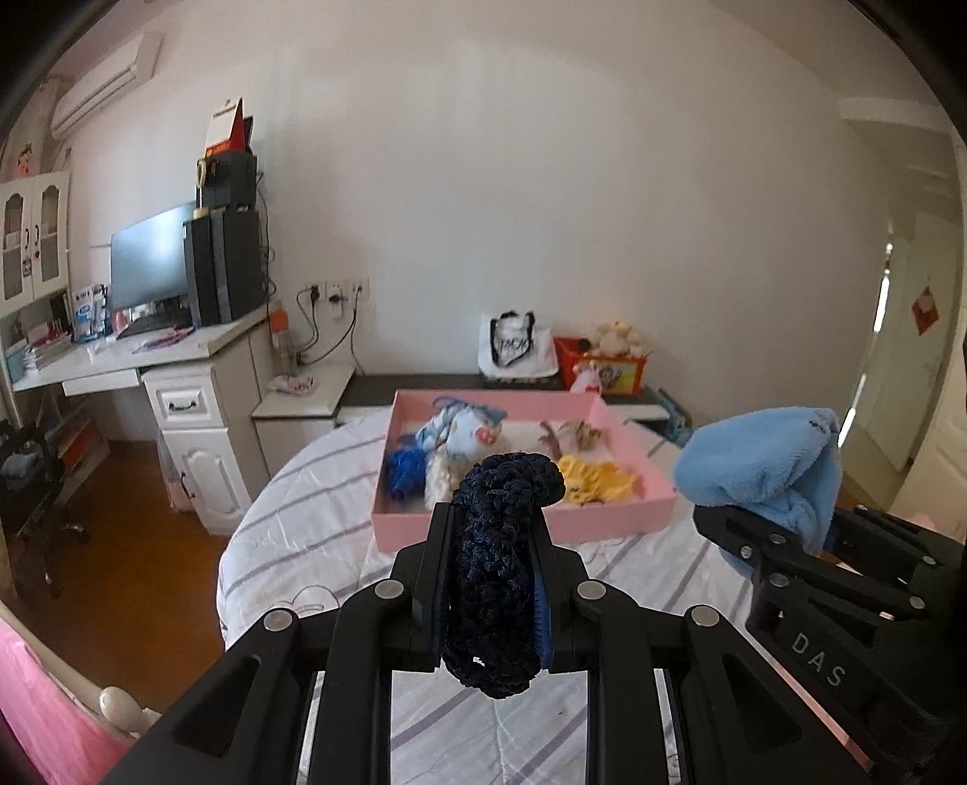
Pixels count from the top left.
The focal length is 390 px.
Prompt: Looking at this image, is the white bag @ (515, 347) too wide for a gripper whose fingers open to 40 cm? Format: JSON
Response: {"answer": false}

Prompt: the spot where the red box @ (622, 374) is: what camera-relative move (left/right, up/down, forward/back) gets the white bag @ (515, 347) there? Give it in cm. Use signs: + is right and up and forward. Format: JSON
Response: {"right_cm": 44.5, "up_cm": -9.5, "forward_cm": 2.0}

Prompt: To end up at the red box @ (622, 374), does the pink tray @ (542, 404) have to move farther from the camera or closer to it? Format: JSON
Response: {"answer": "farther"}

